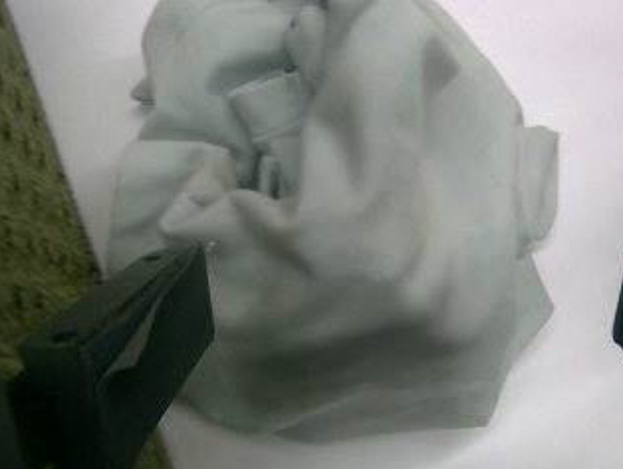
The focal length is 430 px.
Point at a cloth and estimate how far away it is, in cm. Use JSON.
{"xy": [348, 229], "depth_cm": 9.4}
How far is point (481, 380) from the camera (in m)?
0.146
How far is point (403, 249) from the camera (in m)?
0.101
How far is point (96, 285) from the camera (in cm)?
18.3
